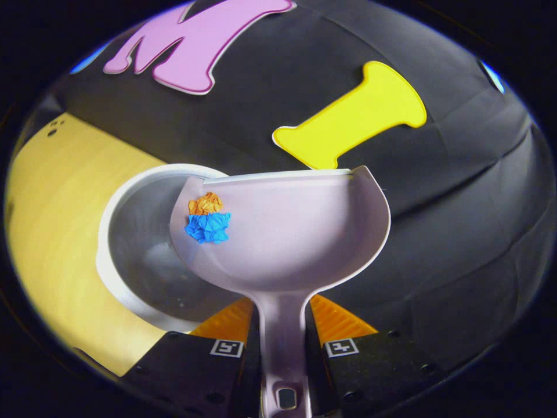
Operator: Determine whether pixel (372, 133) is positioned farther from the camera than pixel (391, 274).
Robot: no
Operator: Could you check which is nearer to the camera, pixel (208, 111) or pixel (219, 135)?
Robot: pixel (208, 111)
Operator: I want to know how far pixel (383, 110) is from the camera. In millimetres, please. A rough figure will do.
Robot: 282 mm
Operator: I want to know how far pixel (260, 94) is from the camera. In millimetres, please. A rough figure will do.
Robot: 293 mm
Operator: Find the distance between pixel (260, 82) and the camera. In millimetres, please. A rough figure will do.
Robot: 272 mm
